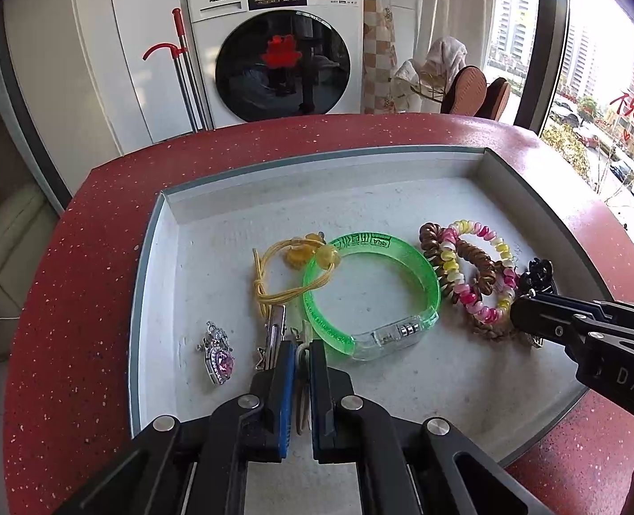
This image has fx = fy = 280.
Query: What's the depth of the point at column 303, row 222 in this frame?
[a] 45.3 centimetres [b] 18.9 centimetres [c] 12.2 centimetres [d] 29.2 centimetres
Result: b
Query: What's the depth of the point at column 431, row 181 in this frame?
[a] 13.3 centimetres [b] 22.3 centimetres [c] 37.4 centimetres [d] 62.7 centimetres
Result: b
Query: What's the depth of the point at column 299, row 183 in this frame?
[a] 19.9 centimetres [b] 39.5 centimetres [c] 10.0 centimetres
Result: a
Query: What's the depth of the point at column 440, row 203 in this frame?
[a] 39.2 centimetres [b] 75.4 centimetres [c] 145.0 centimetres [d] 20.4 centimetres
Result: d
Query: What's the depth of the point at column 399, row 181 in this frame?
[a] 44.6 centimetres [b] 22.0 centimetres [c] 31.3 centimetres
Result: b
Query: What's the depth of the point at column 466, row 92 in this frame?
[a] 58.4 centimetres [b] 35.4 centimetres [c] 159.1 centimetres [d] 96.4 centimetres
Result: a
